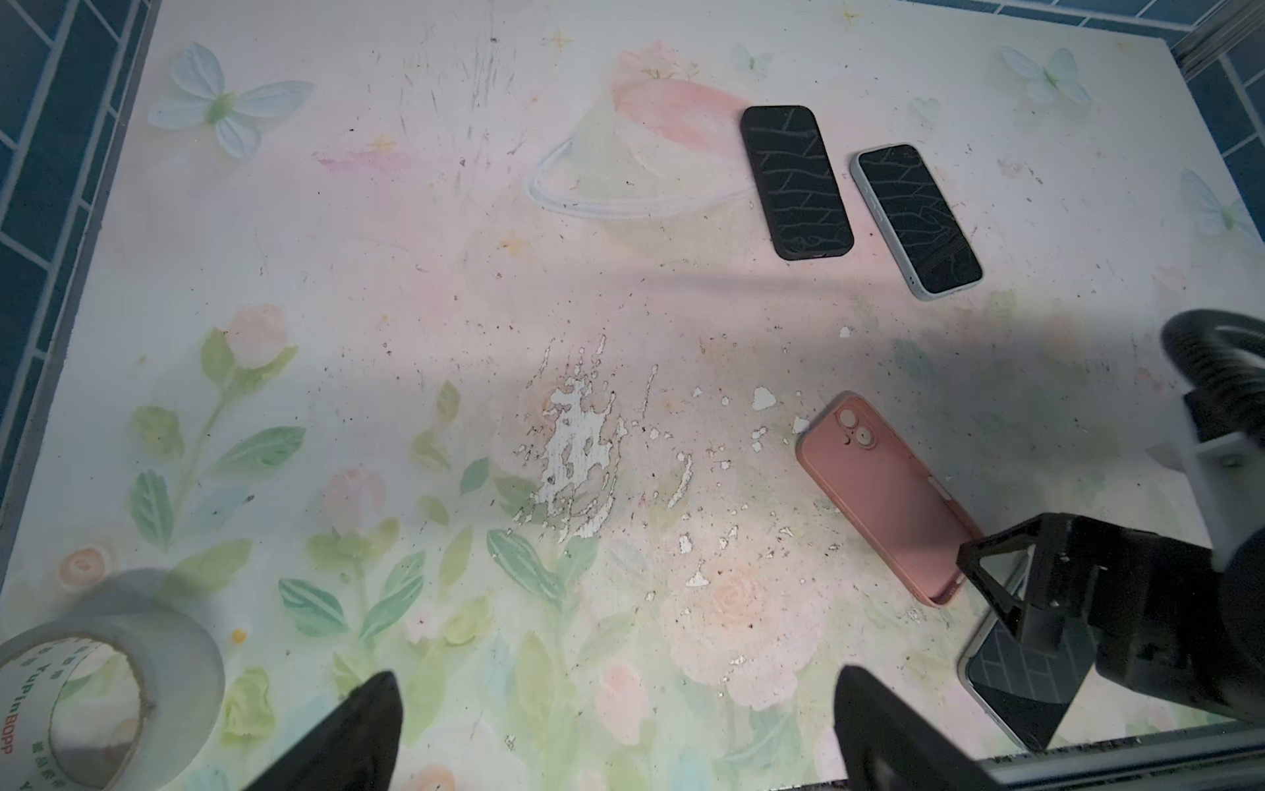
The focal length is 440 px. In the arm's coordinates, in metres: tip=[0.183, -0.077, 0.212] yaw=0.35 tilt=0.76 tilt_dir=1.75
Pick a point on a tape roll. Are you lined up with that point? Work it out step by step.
Tape roll: pixel (172, 637)
Spot straight below the gripper: (560, 609)
Gap right in the picture ~ -0.211 m
Gap up in the picture ~ -0.007 m
Picture right, in the arm's axes = (cos(yaw), sin(yaw)) = (cos(0.35), sin(0.35)) = (0.939, 0.343)
Picture up, in the arm's axes = (-sin(yaw), cos(yaw)) = (-0.343, 0.939)
Move = gap right * picture right + gap up * picture up = -0.211 * (0.939, 0.343) + (-0.007) * (-0.343, 0.939) = (-0.196, -0.079) m
Target = tip + move = (0.183, -0.077) + (-0.196, -0.079) = (-0.013, -0.156) m
Length of the move = sqrt((-0.196)**2 + (-0.079)**2) = 0.211 m
Lined up (within 0.02 m)? 0.211 >= 0.02, so no
